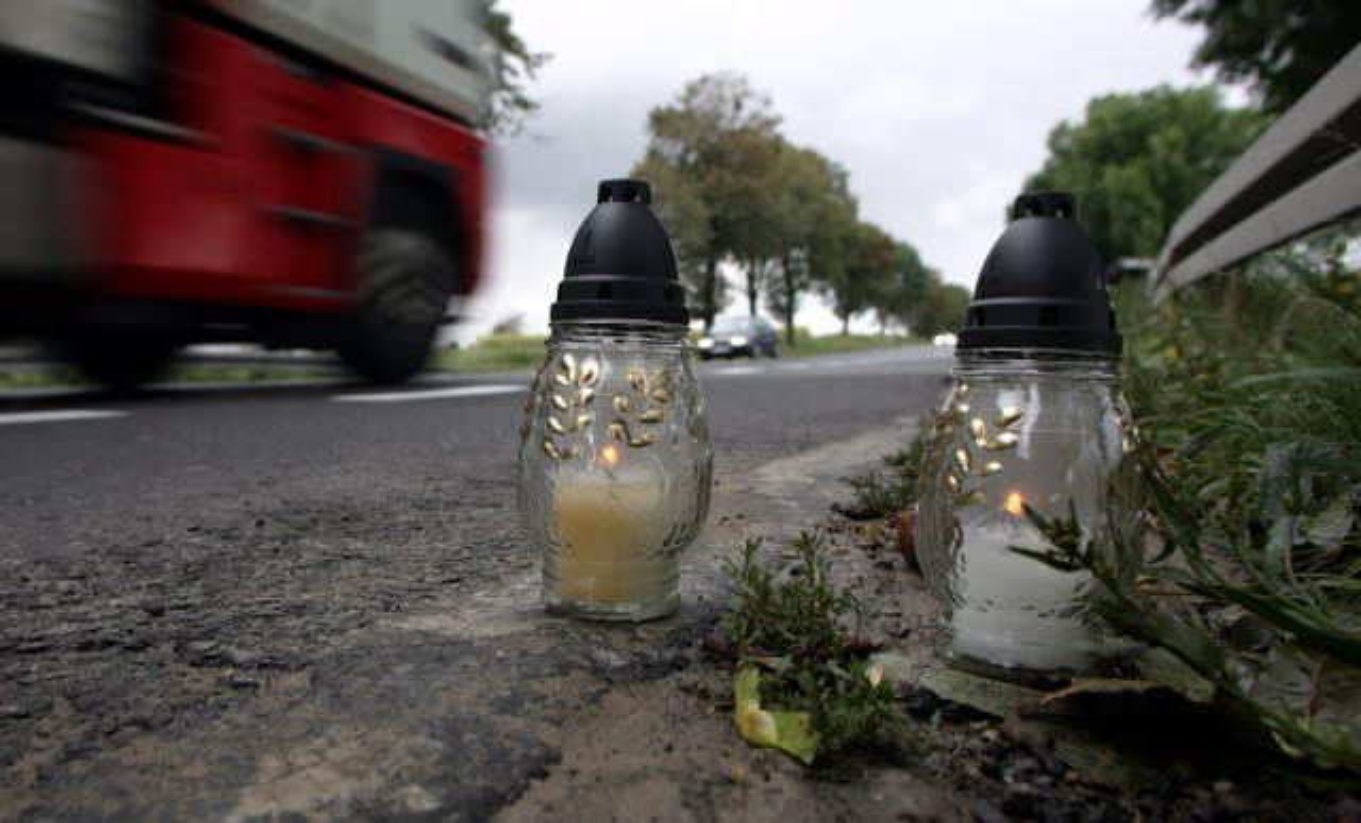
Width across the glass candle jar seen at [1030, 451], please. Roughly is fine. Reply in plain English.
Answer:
I'd estimate 9 centimeters.
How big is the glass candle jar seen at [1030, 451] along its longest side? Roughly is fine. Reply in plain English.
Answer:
Around 21 centimeters long.
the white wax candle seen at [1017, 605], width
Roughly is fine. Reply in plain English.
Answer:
Best guess: 7 centimeters.
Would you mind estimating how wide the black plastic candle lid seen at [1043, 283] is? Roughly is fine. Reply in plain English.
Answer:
7 centimeters wide.
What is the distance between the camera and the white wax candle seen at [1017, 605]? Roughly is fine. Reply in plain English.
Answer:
64 centimeters from the camera.
